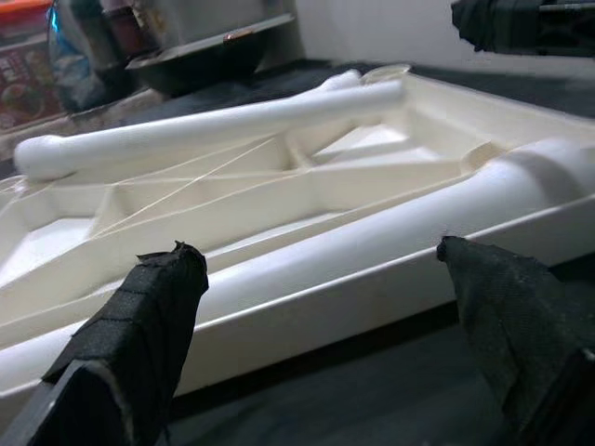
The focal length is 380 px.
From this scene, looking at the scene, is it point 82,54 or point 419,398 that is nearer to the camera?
point 419,398

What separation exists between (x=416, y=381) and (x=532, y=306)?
95 mm

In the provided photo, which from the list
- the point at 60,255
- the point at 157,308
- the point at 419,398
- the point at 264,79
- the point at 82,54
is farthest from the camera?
the point at 82,54

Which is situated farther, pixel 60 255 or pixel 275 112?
pixel 275 112

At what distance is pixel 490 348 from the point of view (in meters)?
0.079

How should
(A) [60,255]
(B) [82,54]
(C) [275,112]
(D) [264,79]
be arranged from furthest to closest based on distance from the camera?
(B) [82,54], (D) [264,79], (C) [275,112], (A) [60,255]

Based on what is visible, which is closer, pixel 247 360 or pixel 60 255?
pixel 247 360

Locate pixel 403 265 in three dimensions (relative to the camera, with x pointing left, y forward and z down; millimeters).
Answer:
(-43, 150, 16)

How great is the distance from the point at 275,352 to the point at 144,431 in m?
0.100

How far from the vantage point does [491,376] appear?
7.9 cm

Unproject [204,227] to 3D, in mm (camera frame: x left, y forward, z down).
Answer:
(61, 255, 1)

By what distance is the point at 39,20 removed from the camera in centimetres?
89.1

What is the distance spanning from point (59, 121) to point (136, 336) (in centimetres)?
109.6

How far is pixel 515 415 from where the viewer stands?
7.1 centimetres

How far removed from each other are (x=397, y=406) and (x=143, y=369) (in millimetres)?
109

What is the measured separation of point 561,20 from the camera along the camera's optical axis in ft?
0.400

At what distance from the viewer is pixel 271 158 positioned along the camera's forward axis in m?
0.326

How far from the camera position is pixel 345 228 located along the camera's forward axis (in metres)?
0.169

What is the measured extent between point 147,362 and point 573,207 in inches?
6.52

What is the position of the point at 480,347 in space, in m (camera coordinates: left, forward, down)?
(-0.041, 0.083, 0.027)

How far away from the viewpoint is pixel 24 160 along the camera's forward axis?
366mm

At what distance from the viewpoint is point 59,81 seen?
3.045ft

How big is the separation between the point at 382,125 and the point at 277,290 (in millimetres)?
265
